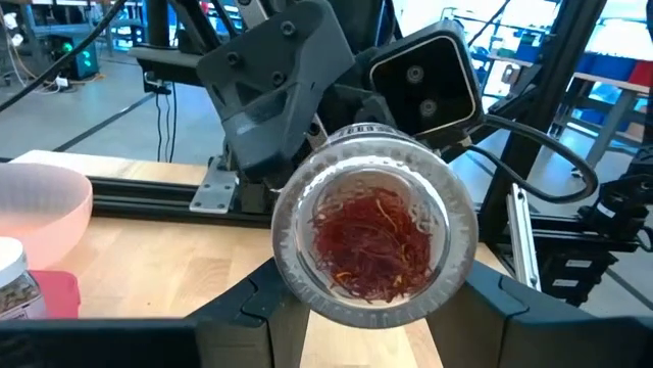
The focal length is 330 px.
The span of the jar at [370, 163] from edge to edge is 4.3 centimetres.
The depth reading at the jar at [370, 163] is 6.9 centimetres.
